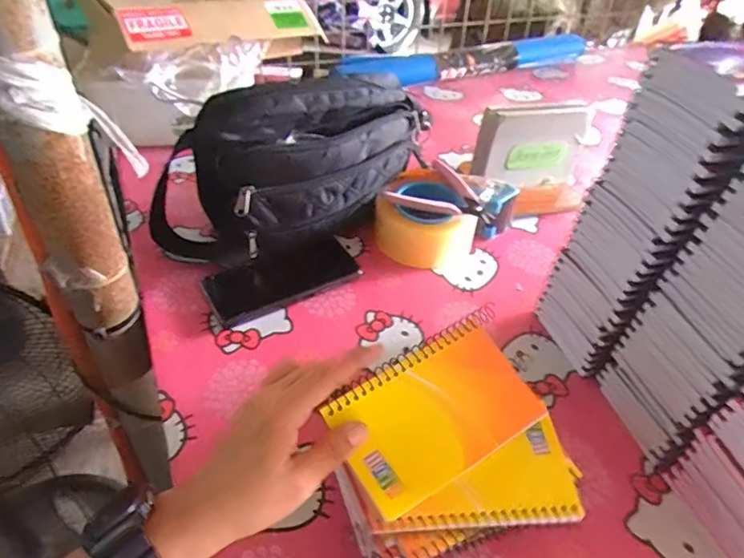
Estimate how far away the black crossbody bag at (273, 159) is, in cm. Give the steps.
Edge pixels: (152, 198), (431, 126)
Real span: about 32.7 cm
Span in pixels = sqrt((431 - 152)^2 + (198 - 126)^2) = 288 px
Focal length: about 530 px
Distance = focal length * real span / span in pixels = 530 * 32.7 / 288 = 60.2 cm
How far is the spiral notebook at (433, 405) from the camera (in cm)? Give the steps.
Edge pixels: (349, 469), (511, 365)
Real span: about 12.8 cm
Span in pixels = sqrt((511 - 349)^2 + (469 - 365)^2) = 193 px
Distance = focal length * real span / span in pixels = 530 * 12.8 / 193 = 35.2 cm
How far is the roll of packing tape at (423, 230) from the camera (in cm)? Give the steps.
Edge pixels: (374, 219), (478, 219)
Real span: about 12.6 cm
Span in pixels = 478 - 374 = 104 px
Distance = focal length * real span / span in pixels = 530 * 12.6 / 104 = 64.2 cm
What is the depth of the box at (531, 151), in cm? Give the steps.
Edge pixels: (477, 137), (586, 134)
Real span: about 14.8 cm
Span in pixels = sqrt((586 - 477)^2 + (137 - 134)^2) = 109 px
Distance = focal length * real span / span in pixels = 530 * 14.8 / 109 = 72.0 cm
